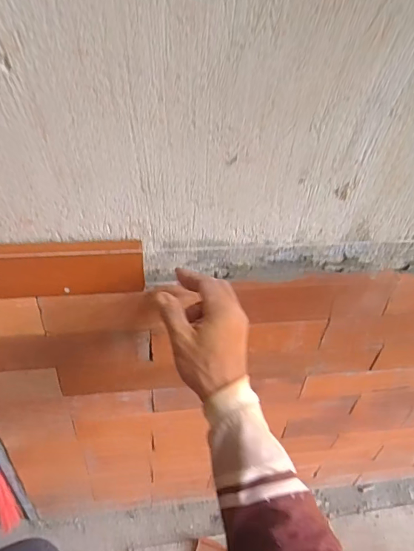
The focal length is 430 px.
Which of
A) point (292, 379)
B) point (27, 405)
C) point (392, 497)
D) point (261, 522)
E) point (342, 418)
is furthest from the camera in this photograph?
point (392, 497)

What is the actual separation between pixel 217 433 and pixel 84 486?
55.5 cm

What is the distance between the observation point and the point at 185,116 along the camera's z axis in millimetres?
403

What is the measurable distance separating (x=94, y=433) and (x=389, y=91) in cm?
60.0

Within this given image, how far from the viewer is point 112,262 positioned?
0.453 meters

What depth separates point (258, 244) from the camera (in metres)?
0.507

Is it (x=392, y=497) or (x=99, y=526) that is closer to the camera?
(x=99, y=526)

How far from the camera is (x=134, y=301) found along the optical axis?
50.2cm

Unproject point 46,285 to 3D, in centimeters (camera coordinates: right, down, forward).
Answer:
(-17.3, 1.2, 46.0)

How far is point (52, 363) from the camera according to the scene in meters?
0.544

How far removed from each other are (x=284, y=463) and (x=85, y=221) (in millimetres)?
307

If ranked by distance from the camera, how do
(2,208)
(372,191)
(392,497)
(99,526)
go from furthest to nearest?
(392,497)
(99,526)
(372,191)
(2,208)

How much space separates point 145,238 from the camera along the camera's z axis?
47.6cm

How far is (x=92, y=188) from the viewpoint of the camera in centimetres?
42.9

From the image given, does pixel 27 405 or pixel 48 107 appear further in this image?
pixel 27 405

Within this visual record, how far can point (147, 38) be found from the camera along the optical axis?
36.0 centimetres

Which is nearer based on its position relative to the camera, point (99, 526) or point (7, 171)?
point (7, 171)

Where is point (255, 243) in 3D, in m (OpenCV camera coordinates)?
(0.055, -0.034, 0.506)

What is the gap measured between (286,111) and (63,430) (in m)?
0.535

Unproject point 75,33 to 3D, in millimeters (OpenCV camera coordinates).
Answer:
(-99, -179, 349)

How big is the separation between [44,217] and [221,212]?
18.1 cm

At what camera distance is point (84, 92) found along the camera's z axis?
14.77 inches

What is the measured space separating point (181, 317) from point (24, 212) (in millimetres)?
187
